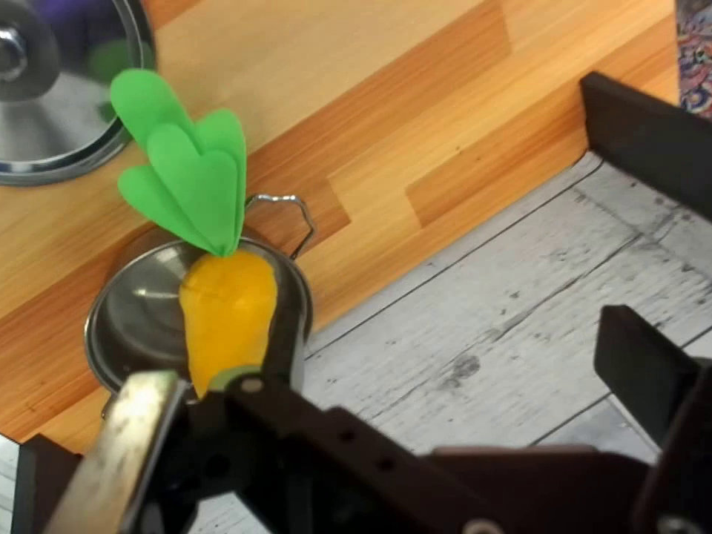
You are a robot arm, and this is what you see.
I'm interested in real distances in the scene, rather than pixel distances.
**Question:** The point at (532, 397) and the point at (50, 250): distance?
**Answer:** 21.9 cm

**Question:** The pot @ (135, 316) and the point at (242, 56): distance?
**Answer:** 13.2 cm

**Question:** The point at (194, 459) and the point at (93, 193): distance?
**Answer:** 15.7 cm

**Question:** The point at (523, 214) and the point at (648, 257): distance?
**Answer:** 6.7 cm

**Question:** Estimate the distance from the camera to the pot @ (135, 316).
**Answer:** 26.3 cm

